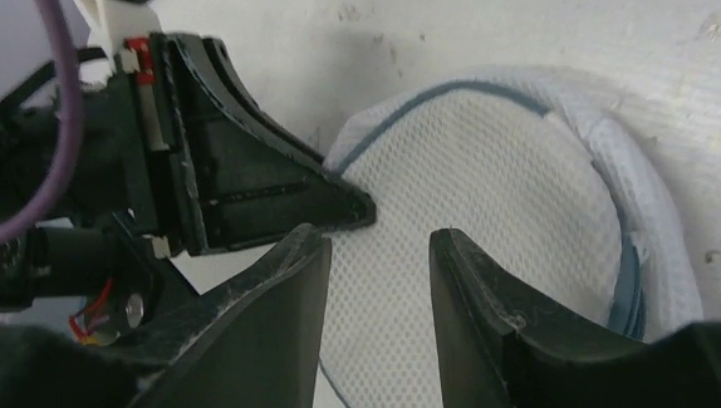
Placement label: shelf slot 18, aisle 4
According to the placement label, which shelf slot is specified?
Shelf slot 18
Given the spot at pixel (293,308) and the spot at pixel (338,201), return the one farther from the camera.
the spot at pixel (338,201)
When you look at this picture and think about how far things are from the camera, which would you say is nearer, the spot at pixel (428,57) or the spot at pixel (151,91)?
the spot at pixel (151,91)
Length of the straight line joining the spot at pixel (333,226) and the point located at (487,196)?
0.077 m
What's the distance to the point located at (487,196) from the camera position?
0.216 m
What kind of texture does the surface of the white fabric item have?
It has a fine, mesh-like woven texture.
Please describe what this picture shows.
The picture shows dark gripper fingers above a white textured fabric item with blue-grey edging on a scuffed pale surface, with another black gripper and some cables at the left.
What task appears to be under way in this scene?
Robotic grippers appear to be handling a white fabric item with blue-grey trim.
